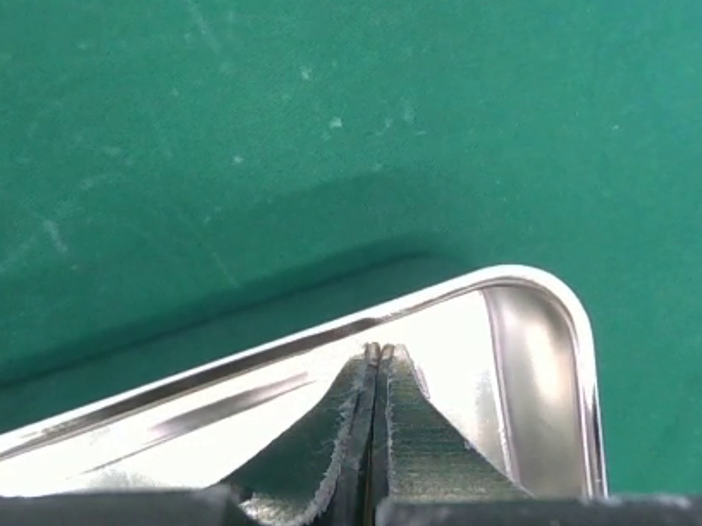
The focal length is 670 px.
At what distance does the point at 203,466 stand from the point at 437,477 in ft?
0.401

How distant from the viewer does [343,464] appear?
8.3 centimetres

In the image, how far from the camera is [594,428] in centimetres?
19.1

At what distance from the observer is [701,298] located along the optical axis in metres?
0.238

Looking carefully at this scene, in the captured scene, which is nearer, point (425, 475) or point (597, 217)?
point (425, 475)

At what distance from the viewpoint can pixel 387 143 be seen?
0.187m

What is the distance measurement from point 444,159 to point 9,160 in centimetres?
11.1

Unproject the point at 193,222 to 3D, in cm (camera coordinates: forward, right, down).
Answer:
(17.7, -4.0, -1.1)

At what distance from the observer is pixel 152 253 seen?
176 millimetres

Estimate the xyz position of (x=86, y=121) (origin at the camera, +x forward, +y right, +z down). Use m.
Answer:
(0.164, -0.062, -0.034)

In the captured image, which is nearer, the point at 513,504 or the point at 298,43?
the point at 513,504

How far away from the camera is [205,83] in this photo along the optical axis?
0.554ft

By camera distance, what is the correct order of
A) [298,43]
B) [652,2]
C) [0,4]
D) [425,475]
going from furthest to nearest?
[652,2] → [298,43] → [0,4] → [425,475]

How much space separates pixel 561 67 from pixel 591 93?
14mm

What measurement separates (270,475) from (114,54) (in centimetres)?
11.9

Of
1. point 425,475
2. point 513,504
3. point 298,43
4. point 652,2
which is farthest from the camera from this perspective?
point 652,2

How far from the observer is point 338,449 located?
8.8 centimetres

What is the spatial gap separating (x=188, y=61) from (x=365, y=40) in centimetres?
4.6

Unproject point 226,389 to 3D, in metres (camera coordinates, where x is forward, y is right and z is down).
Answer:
(0.182, -0.032, 0.033)

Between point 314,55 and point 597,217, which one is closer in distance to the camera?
point 314,55

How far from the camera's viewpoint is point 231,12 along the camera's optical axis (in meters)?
0.166

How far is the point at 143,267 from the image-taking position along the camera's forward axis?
0.579 feet

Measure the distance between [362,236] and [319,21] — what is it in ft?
0.194
